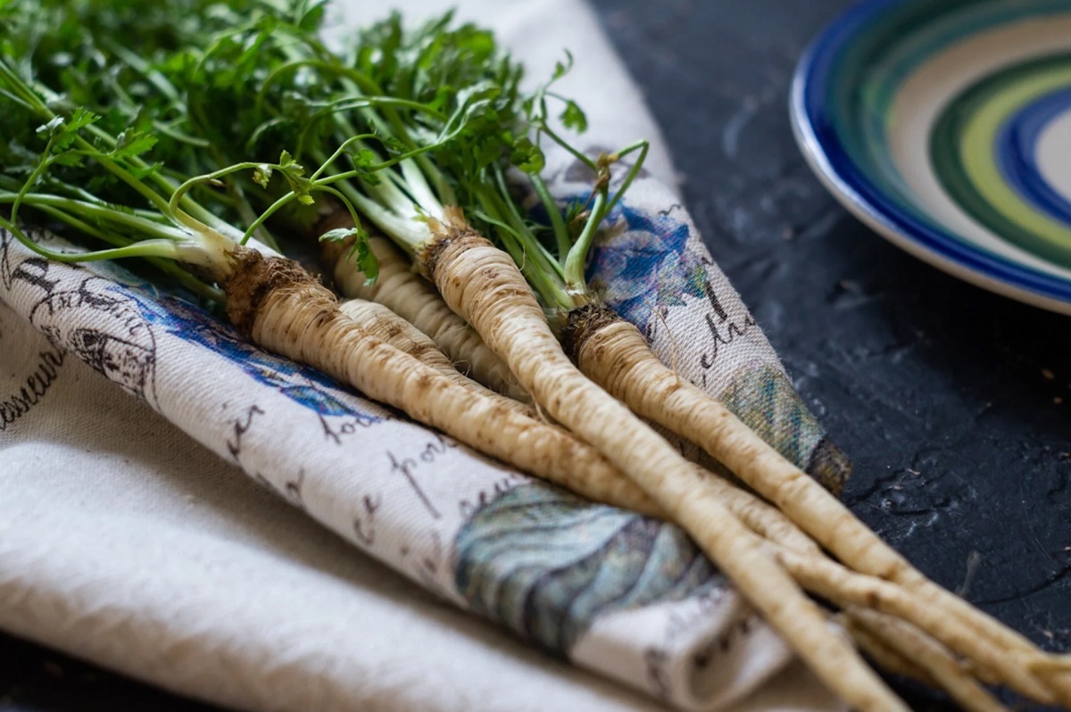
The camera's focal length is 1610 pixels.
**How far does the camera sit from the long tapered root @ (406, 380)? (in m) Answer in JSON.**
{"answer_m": 0.435}

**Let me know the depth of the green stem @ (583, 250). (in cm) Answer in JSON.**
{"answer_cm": 47.0}

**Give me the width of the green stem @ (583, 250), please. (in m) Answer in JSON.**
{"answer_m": 0.004}

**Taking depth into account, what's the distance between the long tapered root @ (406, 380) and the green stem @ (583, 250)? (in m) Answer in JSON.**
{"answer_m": 0.071}

